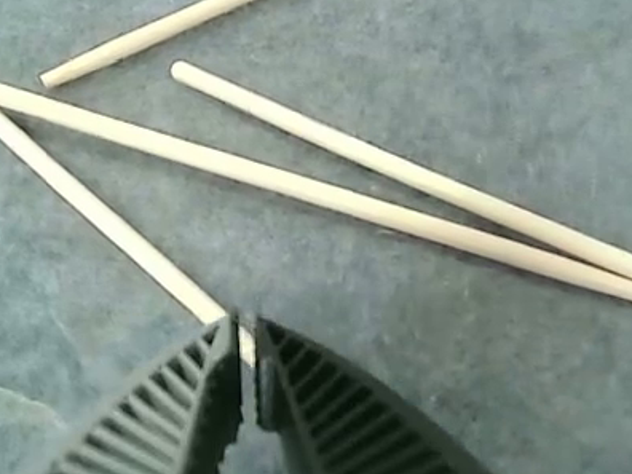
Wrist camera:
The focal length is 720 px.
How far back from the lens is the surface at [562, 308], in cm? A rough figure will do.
Roughly 18 centimeters from the viewpoint.
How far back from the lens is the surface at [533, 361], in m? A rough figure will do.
The camera is 0.17 meters from the surface at [533, 361].
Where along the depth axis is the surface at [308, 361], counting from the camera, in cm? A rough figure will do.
Depth: 12 centimeters.
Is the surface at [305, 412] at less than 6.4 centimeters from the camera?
no
